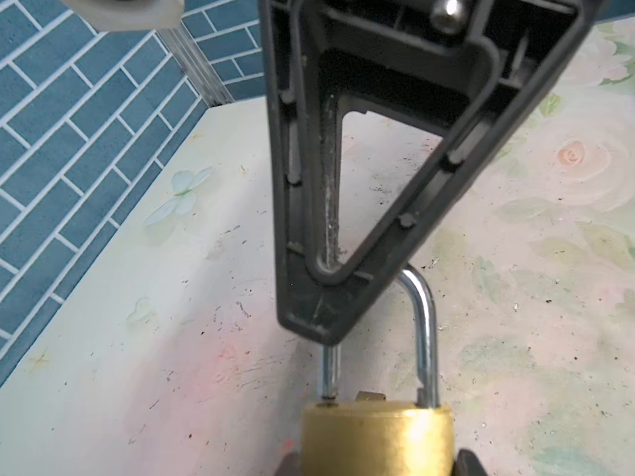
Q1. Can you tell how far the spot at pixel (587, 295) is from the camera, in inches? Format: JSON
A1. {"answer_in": 10.5}

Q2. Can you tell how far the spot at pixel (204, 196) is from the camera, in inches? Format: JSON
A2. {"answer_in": 23.2}

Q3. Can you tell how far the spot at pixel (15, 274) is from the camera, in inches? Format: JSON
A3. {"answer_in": 22.5}

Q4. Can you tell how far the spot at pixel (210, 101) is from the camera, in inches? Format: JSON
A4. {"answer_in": 32.2}

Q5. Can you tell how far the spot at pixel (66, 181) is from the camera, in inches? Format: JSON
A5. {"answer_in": 24.3}

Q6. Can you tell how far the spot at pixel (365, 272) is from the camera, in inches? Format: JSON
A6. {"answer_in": 3.3}

